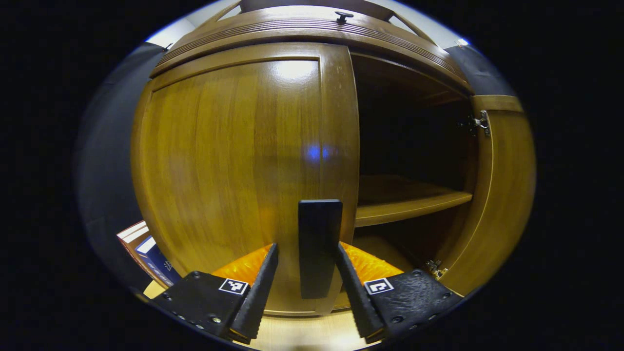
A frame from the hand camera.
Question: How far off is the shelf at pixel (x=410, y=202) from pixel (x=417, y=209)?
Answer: Around 2.5cm.

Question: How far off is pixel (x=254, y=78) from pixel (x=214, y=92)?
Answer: Around 4.0cm.

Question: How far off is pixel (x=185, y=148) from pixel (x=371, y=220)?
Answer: Around 19.7cm.

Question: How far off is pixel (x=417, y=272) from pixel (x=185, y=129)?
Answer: Around 22.0cm.

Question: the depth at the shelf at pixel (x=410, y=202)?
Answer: 16.9cm, roughly.

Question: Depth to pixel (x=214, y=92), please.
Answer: It's about 10.2cm away.

